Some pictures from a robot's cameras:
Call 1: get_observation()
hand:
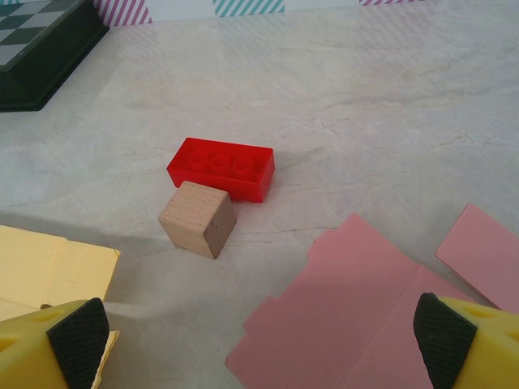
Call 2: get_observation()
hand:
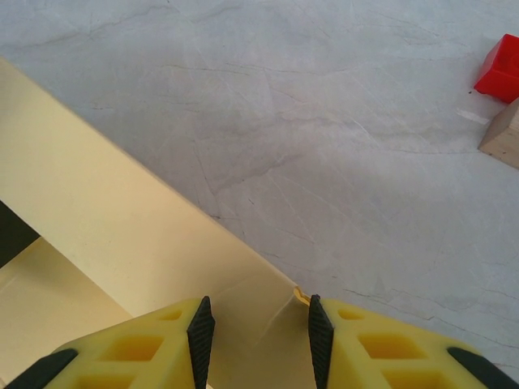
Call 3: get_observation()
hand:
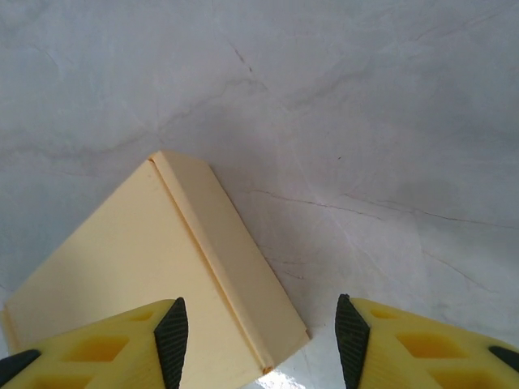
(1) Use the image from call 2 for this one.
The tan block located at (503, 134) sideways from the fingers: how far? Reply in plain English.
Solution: Maybe 14.4 cm right.
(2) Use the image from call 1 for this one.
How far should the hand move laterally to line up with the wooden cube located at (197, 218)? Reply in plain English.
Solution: Roughly 3.3 cm left.
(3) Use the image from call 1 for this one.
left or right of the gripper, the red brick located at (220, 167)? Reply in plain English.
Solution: Left, that's it.
